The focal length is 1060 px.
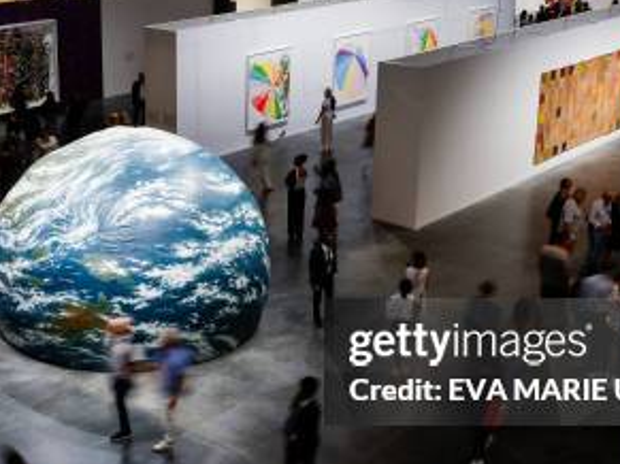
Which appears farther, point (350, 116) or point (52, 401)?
point (350, 116)

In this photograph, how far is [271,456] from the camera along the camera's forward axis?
9.46 metres

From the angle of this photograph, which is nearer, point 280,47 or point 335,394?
point 335,394

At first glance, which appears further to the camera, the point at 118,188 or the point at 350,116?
the point at 350,116

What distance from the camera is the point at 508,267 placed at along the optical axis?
14267 millimetres

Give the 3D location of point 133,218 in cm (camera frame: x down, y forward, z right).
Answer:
(-13, 1020, -172)

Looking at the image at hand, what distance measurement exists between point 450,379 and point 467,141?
610cm

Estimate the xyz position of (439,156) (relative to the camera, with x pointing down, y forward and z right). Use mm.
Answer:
(-1127, 15976, 1916)

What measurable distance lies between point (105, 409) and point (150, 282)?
1304 mm

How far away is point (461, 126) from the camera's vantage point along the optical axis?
16295 mm

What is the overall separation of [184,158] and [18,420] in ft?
10.4

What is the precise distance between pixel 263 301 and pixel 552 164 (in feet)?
30.6

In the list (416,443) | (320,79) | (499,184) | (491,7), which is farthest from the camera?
(491,7)

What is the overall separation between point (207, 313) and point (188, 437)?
4.54ft

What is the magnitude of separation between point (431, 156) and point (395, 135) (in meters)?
0.62

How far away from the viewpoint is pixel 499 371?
33.5 ft

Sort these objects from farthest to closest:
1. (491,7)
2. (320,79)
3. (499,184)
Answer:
(491,7), (320,79), (499,184)

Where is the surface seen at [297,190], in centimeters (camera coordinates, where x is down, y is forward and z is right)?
(-57, 1454, -18)

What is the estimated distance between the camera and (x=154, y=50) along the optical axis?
1809cm

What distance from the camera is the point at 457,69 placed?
51.9ft

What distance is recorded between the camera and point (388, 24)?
74.9 ft

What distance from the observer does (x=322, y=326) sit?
12.1 metres

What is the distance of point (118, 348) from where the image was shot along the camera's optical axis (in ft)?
30.5
